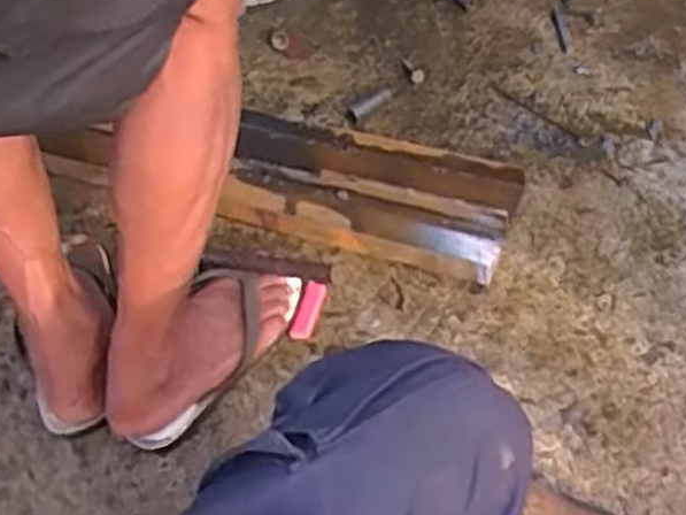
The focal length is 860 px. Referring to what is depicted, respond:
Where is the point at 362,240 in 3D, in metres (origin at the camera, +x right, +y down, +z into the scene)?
(0.025, -0.021, 1.034)

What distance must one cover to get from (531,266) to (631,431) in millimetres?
228

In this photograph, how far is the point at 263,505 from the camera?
501 mm

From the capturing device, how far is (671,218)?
39.95 inches

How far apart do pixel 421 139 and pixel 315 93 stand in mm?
186

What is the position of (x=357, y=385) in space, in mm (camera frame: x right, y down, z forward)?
(11, 83, 572)

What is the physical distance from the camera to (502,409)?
0.54 metres

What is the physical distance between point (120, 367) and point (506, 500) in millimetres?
473

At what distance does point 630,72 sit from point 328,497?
914 mm

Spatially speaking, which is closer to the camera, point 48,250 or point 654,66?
point 48,250

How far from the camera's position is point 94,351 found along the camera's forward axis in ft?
2.96

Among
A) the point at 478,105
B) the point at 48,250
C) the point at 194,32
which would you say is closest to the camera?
the point at 194,32

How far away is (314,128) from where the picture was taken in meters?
1.16

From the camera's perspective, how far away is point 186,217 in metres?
0.79

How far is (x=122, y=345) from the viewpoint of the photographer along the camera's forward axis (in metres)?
0.88

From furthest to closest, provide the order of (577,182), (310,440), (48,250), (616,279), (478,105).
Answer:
(478,105), (577,182), (616,279), (48,250), (310,440)

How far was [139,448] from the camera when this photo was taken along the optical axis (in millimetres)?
932

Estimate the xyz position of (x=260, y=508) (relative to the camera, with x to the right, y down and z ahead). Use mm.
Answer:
(-43, 137, 498)

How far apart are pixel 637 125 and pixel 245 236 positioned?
1.776 ft

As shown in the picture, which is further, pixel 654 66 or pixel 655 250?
pixel 654 66

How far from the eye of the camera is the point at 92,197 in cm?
120.2

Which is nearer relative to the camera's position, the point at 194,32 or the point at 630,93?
the point at 194,32

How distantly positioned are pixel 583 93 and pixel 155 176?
68.0 centimetres
